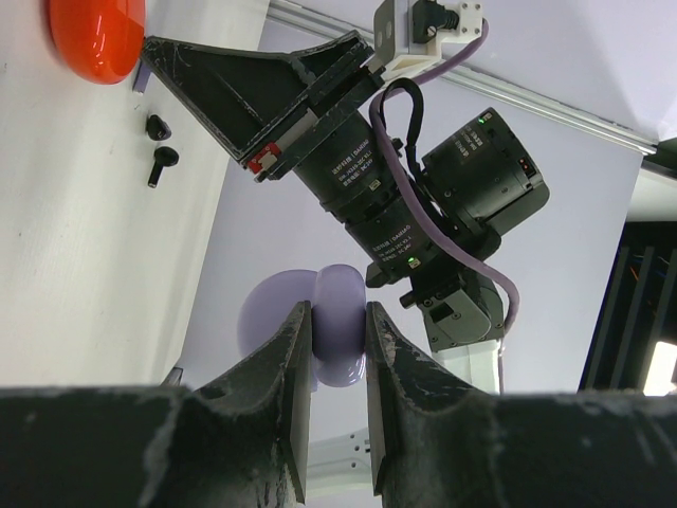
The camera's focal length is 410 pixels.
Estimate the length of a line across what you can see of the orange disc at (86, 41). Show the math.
Physical size ≈ 3.5 cm
Edges: (55, 41), (142, 41)
Apparent size = 142 − 55 = 87 px
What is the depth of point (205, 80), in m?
0.224
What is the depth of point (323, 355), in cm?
14.0
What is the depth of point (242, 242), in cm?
81.6
